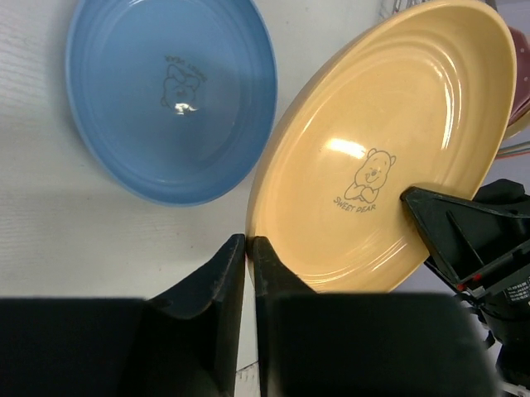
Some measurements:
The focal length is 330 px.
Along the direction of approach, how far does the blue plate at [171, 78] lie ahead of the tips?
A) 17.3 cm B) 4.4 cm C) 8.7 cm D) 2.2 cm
A
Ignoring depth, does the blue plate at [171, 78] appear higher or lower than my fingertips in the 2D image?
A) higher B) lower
A
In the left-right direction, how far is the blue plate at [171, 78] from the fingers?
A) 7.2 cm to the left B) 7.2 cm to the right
A
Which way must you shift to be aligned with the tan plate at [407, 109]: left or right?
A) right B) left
A
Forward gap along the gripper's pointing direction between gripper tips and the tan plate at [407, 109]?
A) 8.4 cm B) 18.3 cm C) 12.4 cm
A
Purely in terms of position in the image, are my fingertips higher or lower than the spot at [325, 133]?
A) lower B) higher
A
